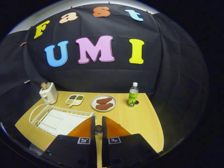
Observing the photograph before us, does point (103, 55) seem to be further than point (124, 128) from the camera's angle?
Yes

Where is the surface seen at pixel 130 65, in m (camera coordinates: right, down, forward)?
(0.178, -0.199, 0.708)

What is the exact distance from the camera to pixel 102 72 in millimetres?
714

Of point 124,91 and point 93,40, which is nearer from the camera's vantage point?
point 93,40

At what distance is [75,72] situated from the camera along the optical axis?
2.265ft

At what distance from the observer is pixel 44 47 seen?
1.662 ft

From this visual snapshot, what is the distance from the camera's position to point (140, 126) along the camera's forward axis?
35.9 centimetres

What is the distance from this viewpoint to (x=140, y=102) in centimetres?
57.3

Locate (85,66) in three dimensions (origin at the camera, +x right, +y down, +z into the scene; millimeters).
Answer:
(-243, -189, 676)

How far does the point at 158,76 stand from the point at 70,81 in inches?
39.85

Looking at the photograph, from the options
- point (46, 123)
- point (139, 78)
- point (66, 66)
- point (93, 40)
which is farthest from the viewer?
point (139, 78)

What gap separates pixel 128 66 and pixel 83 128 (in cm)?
70.3

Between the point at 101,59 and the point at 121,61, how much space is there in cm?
18.9

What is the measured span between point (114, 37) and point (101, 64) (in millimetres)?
321

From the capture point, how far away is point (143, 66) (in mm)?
724

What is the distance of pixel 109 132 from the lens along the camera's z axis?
8.2 centimetres

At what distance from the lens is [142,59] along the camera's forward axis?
691mm

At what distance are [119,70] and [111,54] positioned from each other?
0.19 m

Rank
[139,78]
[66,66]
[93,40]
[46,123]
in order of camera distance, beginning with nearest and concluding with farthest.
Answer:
[46,123] → [93,40] → [66,66] → [139,78]

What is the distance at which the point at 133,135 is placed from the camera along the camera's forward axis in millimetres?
68

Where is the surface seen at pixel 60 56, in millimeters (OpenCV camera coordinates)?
(-510, -327, 600)

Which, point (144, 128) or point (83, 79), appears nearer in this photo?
point (144, 128)

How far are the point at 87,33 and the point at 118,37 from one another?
0.937ft
